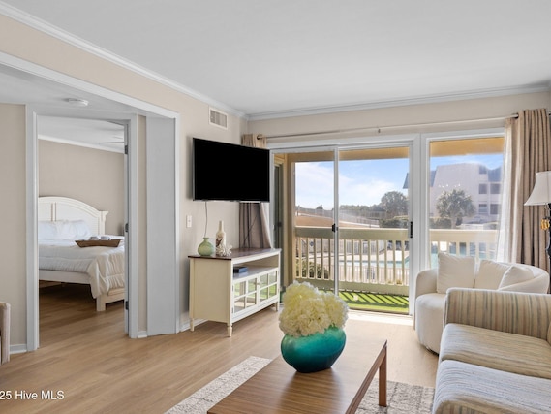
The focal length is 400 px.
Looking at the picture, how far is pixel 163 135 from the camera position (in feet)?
12.9

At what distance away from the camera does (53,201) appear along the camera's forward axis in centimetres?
662

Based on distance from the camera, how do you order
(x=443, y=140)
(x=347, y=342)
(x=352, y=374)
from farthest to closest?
(x=443, y=140) > (x=347, y=342) > (x=352, y=374)

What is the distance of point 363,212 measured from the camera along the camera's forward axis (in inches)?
188

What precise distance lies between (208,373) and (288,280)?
2.49 meters

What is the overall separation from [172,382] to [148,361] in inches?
20.4

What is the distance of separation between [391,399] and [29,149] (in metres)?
3.52

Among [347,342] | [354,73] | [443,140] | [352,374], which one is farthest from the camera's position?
[443,140]

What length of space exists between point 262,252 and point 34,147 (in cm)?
244

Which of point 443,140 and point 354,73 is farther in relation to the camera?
point 443,140

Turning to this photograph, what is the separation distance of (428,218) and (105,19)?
3.57 meters

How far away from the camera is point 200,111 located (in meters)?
4.38

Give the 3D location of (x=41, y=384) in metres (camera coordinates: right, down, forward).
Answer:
(-1.64, 1.24, 2.82)

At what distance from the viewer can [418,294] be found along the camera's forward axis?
12.5ft

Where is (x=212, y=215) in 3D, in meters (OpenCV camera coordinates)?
(-0.73, 0.10, 4.63)

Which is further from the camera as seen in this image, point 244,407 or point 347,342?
point 347,342

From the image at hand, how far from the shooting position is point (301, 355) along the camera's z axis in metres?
1.87

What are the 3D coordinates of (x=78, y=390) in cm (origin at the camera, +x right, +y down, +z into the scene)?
(-133, 124, 273)

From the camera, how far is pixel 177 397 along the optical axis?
2.58m

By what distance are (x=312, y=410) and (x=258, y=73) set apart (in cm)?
289

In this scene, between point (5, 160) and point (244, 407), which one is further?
point (5, 160)

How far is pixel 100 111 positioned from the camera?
3.70 metres

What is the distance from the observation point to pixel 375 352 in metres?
2.25
